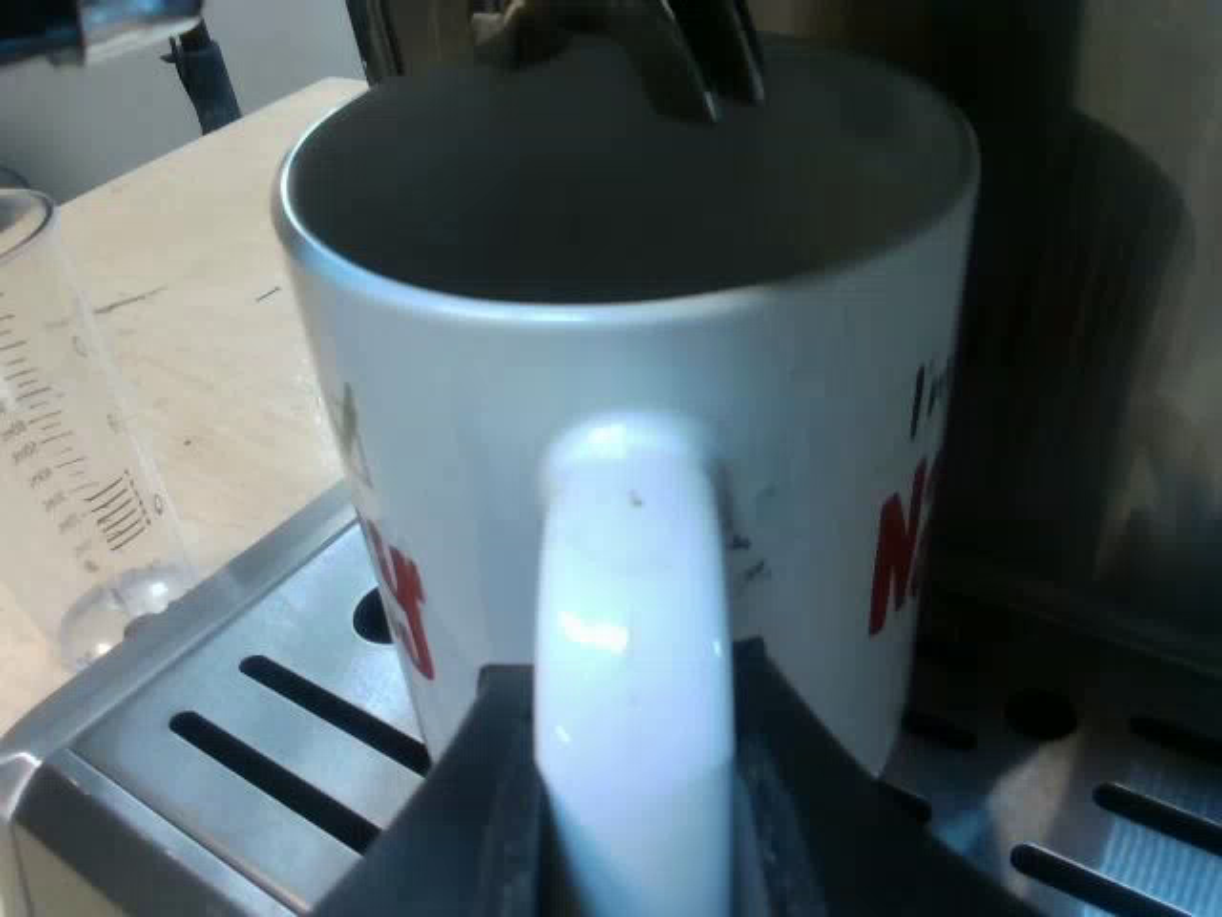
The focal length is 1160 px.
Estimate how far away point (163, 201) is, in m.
0.557
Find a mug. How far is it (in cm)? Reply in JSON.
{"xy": [634, 352], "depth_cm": 11.4}
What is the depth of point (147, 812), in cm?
19.0
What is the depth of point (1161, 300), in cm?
16.3
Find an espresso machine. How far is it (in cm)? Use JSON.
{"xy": [1051, 784], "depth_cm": 17.6}
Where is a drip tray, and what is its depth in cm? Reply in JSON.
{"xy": [214, 772], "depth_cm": 19.6}
